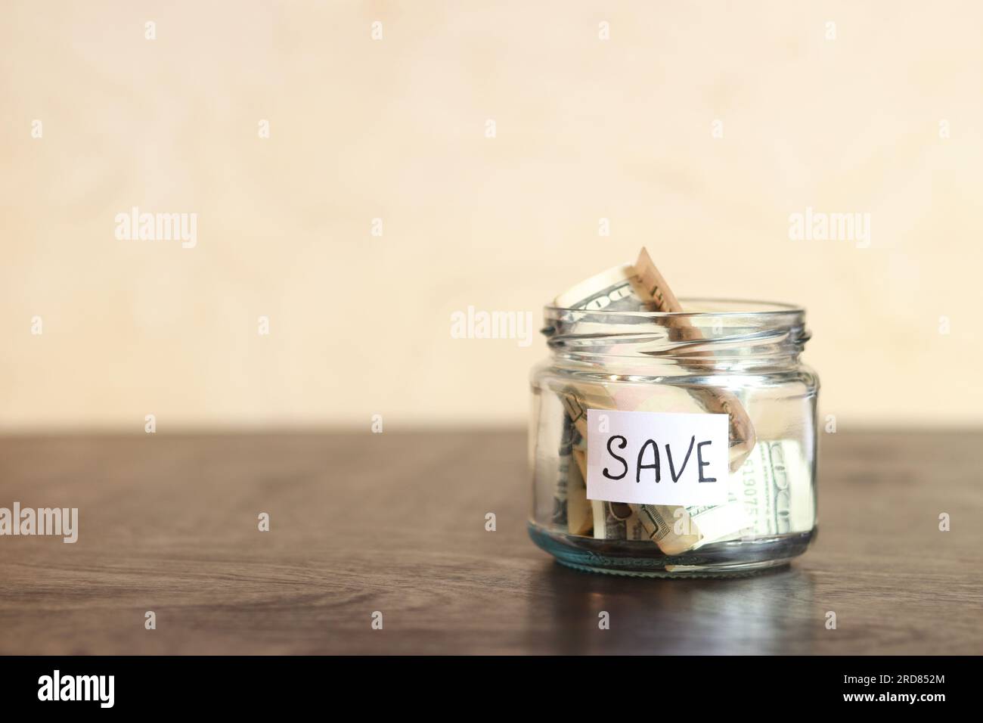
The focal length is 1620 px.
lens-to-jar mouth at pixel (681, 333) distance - 48.7 centimeters
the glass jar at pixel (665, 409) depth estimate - 48.2 centimeters
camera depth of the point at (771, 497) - 48.5 centimeters
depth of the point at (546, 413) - 51.2 centimeters
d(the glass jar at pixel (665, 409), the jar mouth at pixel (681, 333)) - 2.4 centimeters
